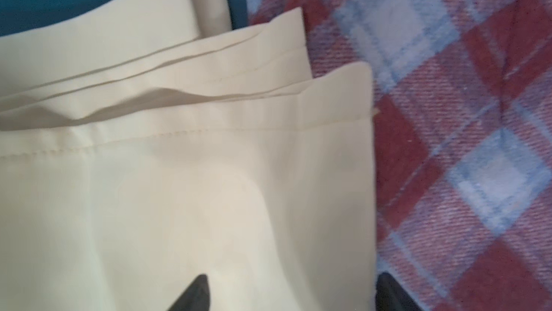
Question: lateral/vertical alignment correction for the cloth at (489, 21)
Answer: right 8.9 centimeters, up 8.4 centimeters

Question: Looking down the gripper's axis, how far ahead of the tips is the cloth at (489, 21)?
Answer: 5.9 centimeters

